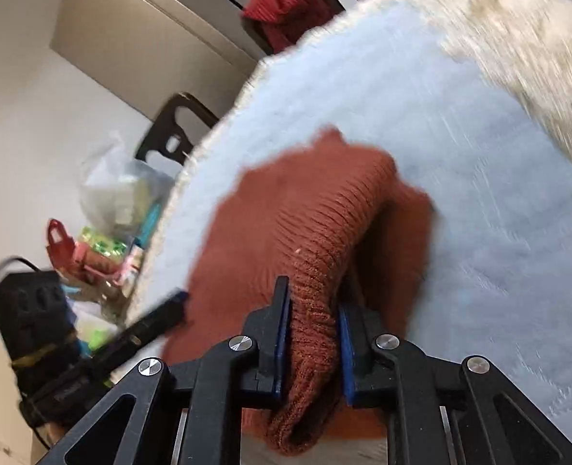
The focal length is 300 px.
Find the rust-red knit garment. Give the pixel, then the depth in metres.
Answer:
(311, 225), 0.122 metres

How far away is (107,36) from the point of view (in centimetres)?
94.2

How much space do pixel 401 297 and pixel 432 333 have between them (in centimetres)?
2.3

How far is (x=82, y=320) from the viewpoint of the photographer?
1.983ft

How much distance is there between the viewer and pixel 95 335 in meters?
0.598

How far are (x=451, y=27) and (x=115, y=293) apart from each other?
84.6 centimetres

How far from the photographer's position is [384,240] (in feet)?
0.452

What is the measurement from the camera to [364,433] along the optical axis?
0.339 feet

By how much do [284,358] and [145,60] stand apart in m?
1.403

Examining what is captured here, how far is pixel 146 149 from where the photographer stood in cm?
100.5

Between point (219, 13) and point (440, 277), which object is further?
point (219, 13)

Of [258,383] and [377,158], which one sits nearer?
[258,383]

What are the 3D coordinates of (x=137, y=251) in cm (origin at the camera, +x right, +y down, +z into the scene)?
(-40.9, 5.8, 74.8)

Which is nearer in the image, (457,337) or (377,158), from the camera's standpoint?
(457,337)

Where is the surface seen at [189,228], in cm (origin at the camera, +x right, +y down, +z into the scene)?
(-15.2, -0.5, 45.2)

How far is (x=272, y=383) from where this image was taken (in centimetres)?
7.3

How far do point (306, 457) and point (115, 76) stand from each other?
156.4cm

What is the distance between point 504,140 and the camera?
0.379ft
